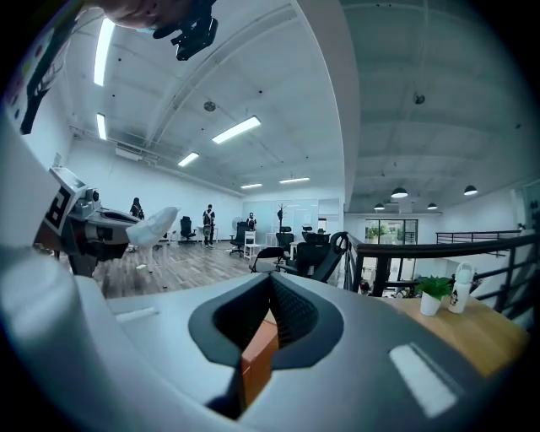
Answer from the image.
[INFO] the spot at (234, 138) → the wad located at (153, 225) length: 4.2 meters
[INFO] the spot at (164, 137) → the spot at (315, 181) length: 6.0 meters
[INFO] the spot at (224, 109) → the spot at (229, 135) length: 0.9 meters
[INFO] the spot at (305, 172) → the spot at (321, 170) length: 0.7 meters
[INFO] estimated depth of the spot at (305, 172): 5.5 meters
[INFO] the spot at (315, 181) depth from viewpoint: 5.3 meters
